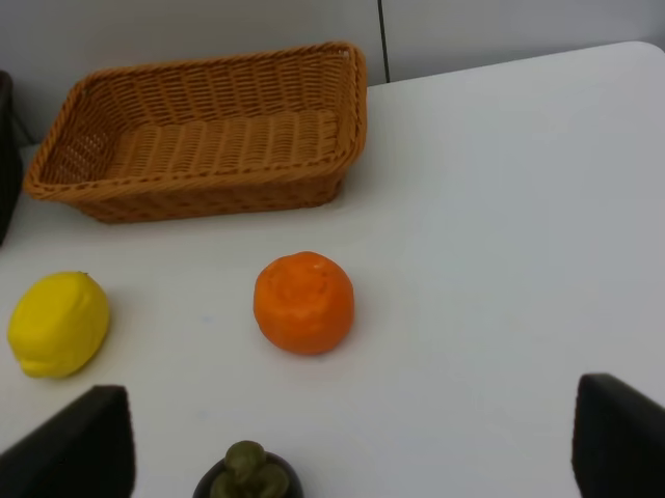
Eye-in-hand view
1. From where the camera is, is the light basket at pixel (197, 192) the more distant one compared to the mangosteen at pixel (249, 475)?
yes
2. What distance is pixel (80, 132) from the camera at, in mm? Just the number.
605
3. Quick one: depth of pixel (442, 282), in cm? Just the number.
46.9
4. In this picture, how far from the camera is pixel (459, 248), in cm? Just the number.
48.8
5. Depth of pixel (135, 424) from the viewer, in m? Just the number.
0.433
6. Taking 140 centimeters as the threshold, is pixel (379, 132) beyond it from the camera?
no
